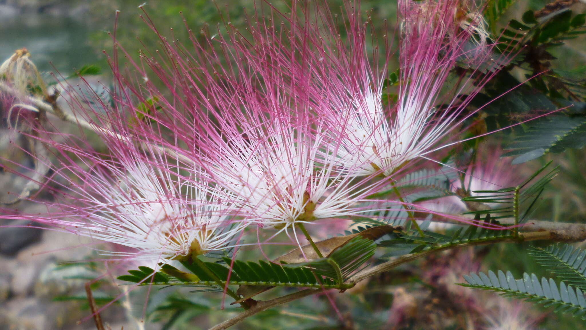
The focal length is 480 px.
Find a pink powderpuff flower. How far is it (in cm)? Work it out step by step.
Position in the image: (252, 132)
Opposite edges: (154, 29), (346, 217)
Size in the image = sqrt((346 - 154)^2 + (217 - 29)^2) = 269 px
Physical size ≈ 4.3 cm
Distance from the camera = focal length * physical size / size in the image = 480 * 4.3 / 269 = 7.7 cm
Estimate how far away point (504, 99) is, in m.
0.09
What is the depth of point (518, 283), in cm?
7.2
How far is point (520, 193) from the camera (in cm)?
7.1
